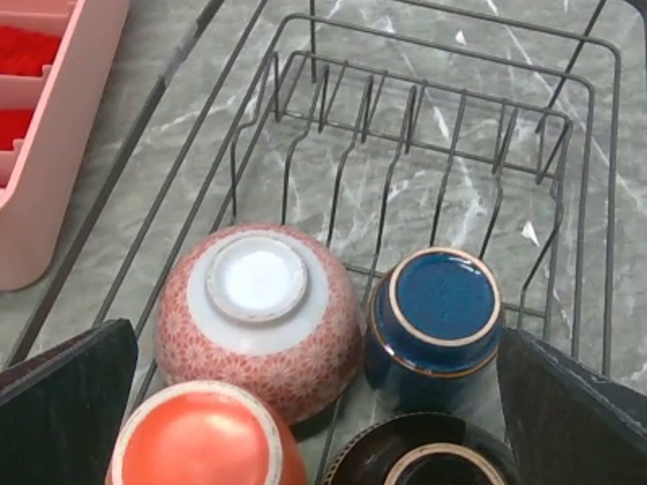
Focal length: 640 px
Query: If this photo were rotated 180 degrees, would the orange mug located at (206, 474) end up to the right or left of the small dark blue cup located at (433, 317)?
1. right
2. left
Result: 1
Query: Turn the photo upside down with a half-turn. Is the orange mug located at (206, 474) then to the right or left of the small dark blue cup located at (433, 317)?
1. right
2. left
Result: 1
